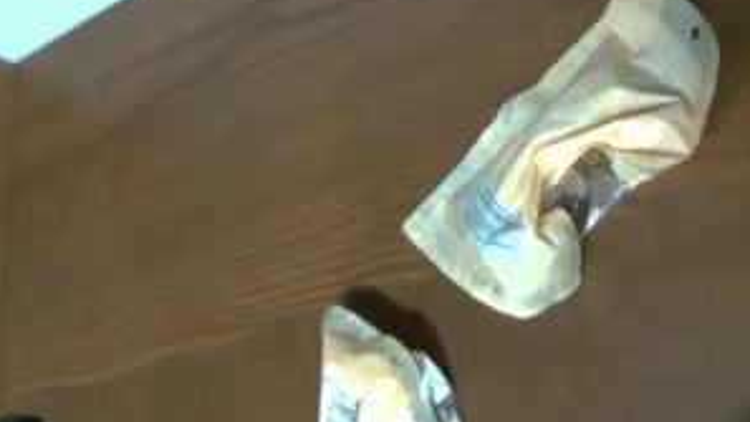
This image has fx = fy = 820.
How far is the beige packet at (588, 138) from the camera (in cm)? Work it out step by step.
Physical span ~ 20.5 cm
Edge pixels: (465, 287), (696, 9)
Span in the image = sqrt((696 - 465)**2 + (287 - 9)**2) = 361 px
Depth = focal length * physical span / span in the image = 820 * 20.5 / 361 = 46.6 cm
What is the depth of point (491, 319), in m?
0.505
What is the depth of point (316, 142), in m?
0.613
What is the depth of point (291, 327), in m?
0.583
